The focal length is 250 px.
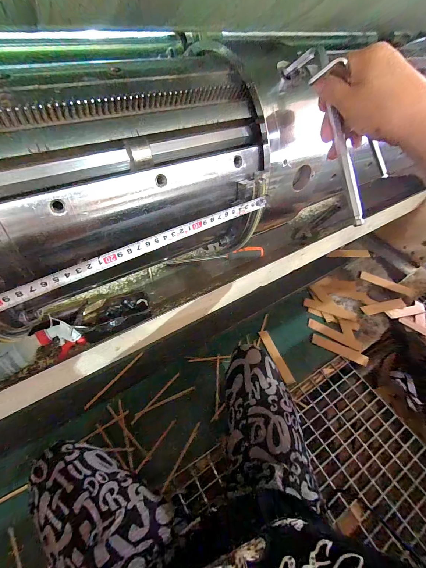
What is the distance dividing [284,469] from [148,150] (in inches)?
23.63

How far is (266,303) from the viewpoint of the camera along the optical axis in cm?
106.0

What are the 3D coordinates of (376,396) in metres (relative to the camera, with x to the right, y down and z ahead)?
(0.567, 0.389, 0.898)

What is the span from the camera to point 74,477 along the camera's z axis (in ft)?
1.56

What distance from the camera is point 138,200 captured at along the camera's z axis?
0.810 feet

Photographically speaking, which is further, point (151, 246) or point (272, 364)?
point (272, 364)

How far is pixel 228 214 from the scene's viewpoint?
0.29 metres

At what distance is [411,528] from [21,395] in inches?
41.55

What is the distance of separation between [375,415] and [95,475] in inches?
34.41

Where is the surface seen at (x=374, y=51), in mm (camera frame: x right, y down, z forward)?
(141, -205, 219)

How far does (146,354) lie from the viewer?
2.923 feet

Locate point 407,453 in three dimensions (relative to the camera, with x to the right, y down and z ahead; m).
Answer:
(0.605, 0.528, 0.817)

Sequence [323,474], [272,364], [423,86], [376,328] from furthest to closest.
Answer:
[376,328], [323,474], [272,364], [423,86]

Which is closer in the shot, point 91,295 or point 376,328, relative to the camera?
point 91,295

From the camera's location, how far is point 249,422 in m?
0.58

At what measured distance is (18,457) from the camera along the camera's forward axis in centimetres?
71.5

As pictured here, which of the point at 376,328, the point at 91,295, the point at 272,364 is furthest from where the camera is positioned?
the point at 376,328

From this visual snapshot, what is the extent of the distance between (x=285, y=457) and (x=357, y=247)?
993 millimetres

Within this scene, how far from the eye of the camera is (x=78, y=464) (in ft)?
1.62

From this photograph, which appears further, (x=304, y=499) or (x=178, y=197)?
(x=304, y=499)

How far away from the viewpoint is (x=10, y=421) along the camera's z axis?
2.345 ft

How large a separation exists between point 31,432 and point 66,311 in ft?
1.71

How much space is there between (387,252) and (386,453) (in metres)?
0.79
